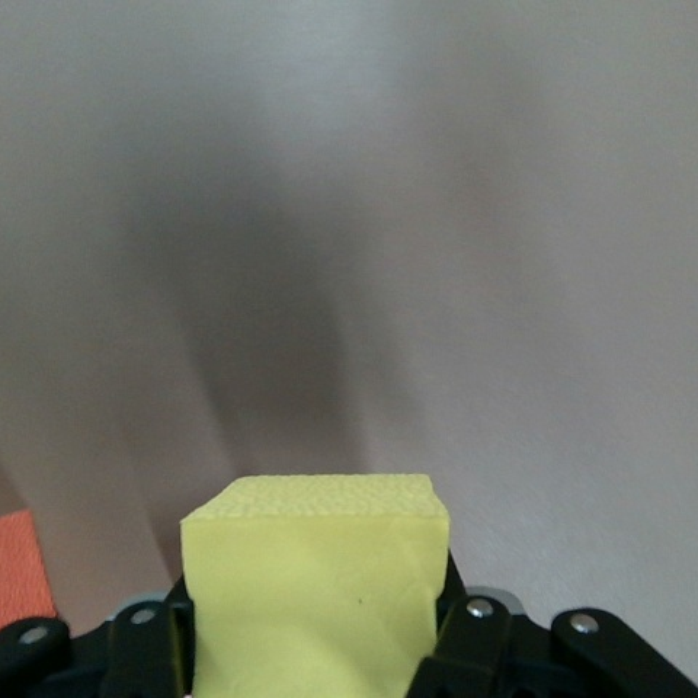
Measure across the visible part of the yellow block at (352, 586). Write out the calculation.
Real size ≈ 5.6 cm
Endpoints: (188, 586), (442, 586)
Size in the image = 442 − 188 = 254 px
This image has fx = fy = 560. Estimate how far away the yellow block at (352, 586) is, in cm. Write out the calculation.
Depth = focal length × real size / size in the image = 560 × 5.6 / 254 = 12.3 cm
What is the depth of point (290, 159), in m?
0.306
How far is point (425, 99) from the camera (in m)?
0.302
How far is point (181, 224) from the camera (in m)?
0.308
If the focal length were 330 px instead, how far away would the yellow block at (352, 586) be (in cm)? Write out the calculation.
Depth = focal length × real size / size in the image = 330 × 5.6 / 254 = 7.3 cm
